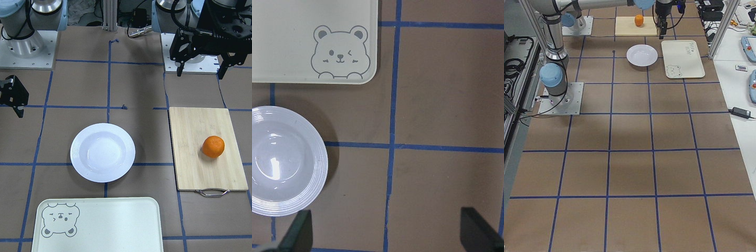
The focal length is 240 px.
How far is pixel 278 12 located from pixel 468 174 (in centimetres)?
49.6

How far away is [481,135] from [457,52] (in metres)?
0.170

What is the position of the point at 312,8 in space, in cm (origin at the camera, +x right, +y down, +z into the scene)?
(-12.5, -22.4, 45.8)

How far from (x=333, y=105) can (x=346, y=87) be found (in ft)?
0.146

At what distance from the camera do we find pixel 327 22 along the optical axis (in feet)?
1.518

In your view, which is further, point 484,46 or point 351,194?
point 351,194

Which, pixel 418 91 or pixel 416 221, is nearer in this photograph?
pixel 418 91

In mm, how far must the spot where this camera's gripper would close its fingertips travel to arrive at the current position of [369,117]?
341

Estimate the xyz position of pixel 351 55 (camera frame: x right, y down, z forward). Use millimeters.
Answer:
(-53, -137, 472)

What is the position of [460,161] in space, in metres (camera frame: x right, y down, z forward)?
(0.168, 0.072, 0.506)

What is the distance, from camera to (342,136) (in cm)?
49.8

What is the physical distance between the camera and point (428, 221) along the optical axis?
0.525 m

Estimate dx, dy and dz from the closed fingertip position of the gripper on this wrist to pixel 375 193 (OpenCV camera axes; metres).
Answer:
(-0.009, 0.085, 0.355)

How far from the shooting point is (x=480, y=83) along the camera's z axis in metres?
0.484

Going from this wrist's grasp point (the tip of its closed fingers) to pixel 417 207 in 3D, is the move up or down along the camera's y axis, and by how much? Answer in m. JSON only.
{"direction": "down", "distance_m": 0.115}

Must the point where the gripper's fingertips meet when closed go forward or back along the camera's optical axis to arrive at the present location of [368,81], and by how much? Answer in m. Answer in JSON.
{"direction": "forward", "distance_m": 0.312}

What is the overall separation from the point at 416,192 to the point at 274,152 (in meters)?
0.306

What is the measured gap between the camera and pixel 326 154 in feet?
1.544

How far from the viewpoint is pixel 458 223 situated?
0.526 m

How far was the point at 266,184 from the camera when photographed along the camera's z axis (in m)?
0.501

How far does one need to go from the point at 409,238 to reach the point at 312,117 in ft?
1.082

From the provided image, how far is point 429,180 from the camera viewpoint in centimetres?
51.2

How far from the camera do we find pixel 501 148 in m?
0.503

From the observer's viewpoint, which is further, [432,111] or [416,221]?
[416,221]

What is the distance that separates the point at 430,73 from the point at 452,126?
0.114 meters
